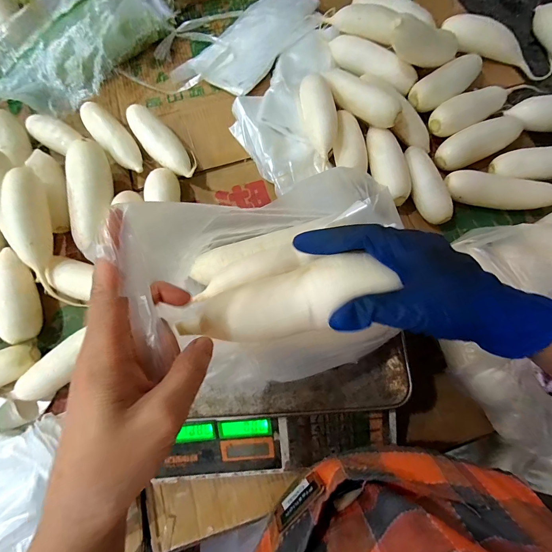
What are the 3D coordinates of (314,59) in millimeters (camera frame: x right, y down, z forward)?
(79, -436, 601)

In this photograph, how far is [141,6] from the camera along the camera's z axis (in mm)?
594

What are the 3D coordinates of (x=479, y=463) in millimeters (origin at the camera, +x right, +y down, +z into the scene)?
(431, 394, 642)

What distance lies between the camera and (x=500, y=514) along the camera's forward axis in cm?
19.7

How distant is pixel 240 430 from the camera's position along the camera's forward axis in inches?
15.16

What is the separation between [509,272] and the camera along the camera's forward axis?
0.364m

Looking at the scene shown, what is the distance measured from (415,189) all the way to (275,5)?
52.1 cm

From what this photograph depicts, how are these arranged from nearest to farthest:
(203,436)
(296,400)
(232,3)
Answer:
(296,400), (203,436), (232,3)

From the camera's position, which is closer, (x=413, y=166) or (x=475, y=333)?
(x=475, y=333)

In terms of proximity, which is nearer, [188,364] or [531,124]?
[188,364]

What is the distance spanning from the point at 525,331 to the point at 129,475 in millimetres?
263

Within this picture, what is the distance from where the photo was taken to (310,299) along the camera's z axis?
227mm

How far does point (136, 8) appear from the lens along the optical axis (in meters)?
0.588

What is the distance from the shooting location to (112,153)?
529mm

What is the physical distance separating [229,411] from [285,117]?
473 millimetres

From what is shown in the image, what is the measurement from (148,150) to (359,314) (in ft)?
1.609

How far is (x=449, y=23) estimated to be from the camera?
564mm

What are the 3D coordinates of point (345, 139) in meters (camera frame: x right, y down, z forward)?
(0.119, -0.231, 0.505)

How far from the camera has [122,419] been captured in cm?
15.7

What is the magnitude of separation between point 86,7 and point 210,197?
18.10 inches

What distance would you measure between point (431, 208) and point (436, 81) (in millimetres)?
232

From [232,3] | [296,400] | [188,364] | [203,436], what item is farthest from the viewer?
[232,3]
